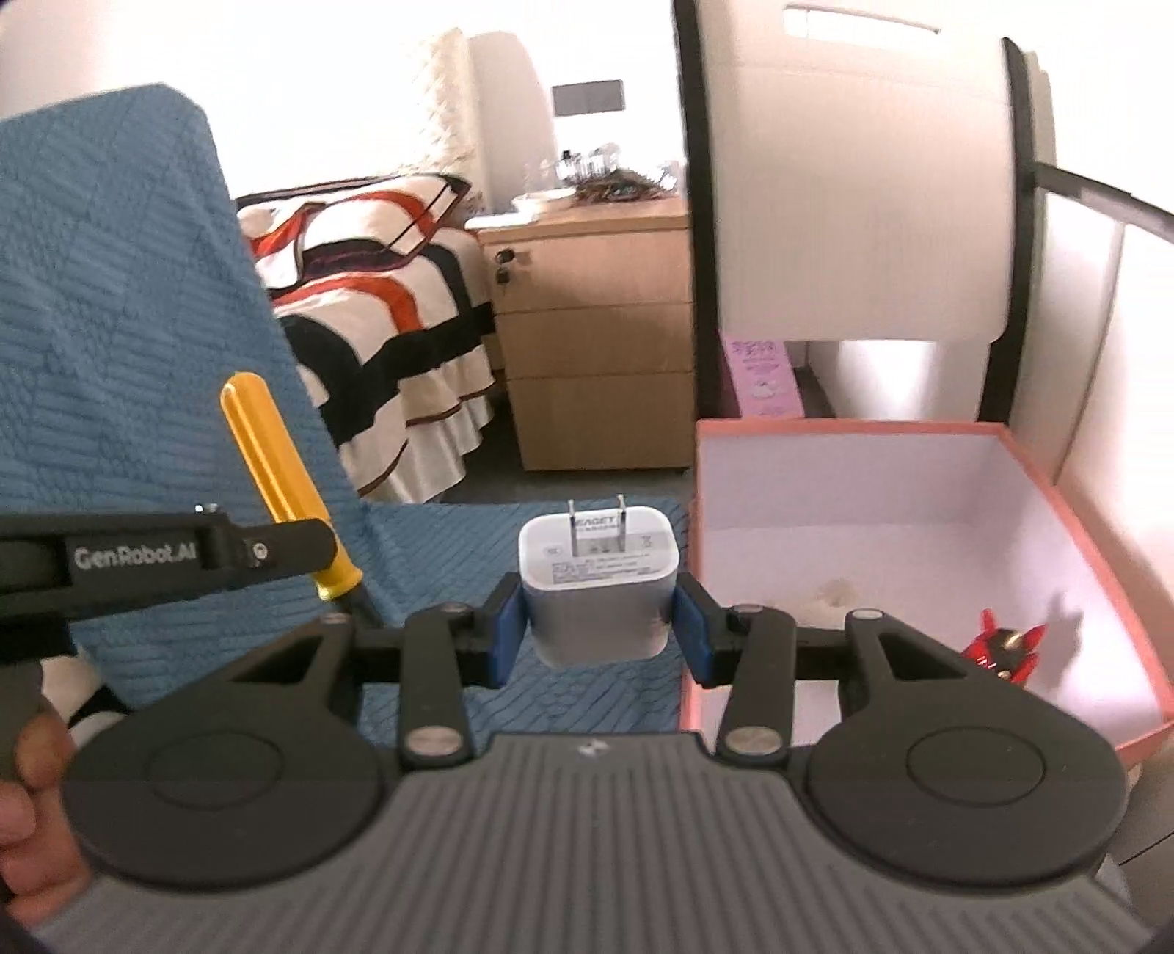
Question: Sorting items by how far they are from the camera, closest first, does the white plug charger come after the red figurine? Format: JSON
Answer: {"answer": "no"}

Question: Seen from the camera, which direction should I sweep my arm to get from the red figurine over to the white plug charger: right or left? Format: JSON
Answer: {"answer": "left"}

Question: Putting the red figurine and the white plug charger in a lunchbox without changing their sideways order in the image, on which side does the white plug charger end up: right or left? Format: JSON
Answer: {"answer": "left"}

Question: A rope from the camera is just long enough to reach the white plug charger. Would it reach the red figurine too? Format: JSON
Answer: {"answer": "no"}

